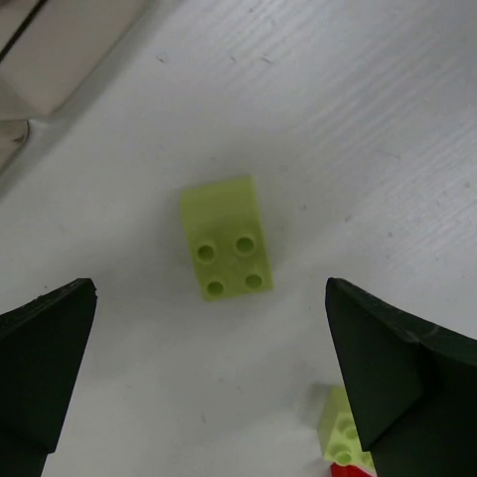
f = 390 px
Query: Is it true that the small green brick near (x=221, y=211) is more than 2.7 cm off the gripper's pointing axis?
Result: Nope
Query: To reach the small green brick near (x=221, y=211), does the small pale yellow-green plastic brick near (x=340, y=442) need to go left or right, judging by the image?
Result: Left
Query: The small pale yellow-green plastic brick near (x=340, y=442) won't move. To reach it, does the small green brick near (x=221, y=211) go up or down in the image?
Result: Down
